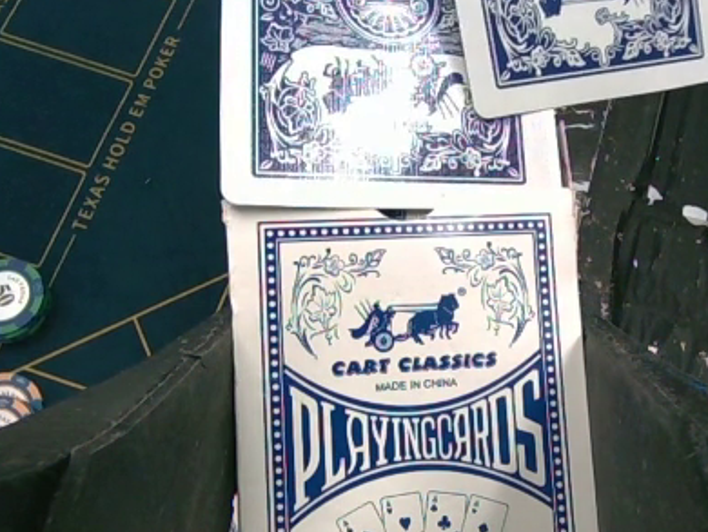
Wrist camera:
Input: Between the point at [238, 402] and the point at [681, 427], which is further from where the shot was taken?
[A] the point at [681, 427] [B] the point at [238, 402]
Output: B
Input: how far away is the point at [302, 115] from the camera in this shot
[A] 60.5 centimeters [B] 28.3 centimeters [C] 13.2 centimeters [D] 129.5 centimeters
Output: C
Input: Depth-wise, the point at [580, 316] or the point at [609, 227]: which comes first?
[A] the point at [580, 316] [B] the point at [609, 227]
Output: A
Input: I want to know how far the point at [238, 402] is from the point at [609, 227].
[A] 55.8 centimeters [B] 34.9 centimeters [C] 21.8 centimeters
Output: B
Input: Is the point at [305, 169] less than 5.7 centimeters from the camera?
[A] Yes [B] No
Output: B
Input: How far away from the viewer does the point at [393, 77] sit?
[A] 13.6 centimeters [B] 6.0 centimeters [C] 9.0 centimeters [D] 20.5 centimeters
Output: A
